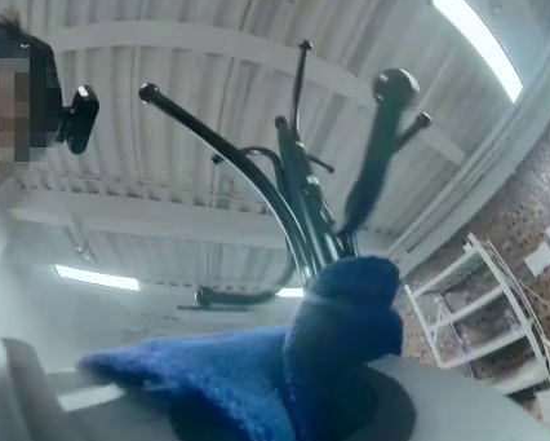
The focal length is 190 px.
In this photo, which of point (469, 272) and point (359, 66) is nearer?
point (359, 66)

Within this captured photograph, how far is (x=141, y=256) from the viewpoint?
8.913 feet

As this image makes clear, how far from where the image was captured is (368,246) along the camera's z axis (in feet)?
8.211

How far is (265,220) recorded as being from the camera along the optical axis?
2.286m

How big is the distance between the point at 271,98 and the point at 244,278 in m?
2.832

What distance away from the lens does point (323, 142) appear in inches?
69.64

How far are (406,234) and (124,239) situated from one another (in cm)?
387.0

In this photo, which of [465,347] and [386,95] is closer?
[386,95]

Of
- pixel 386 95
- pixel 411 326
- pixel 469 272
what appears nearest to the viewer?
pixel 386 95

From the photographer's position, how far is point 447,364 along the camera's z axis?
118.7 cm

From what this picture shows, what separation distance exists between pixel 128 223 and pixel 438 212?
3.536 m

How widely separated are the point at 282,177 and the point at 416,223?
101.63 inches

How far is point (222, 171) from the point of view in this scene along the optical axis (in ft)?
6.263

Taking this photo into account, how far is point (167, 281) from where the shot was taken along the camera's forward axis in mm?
3265

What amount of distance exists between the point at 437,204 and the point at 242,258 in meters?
2.761

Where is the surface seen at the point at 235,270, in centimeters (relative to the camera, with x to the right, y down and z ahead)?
(-66.7, 83.1, 317.8)

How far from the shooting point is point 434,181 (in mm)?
2133

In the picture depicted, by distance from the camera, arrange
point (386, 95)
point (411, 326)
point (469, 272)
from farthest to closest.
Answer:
1. point (411, 326)
2. point (469, 272)
3. point (386, 95)

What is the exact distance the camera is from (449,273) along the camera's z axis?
1.527 meters

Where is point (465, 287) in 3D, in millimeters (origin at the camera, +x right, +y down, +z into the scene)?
(2348, 800, 1659)

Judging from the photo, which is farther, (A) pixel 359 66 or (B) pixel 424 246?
(B) pixel 424 246

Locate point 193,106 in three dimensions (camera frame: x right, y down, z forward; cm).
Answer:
(-68.0, -92.6, 145.5)

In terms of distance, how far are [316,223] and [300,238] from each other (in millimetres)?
20
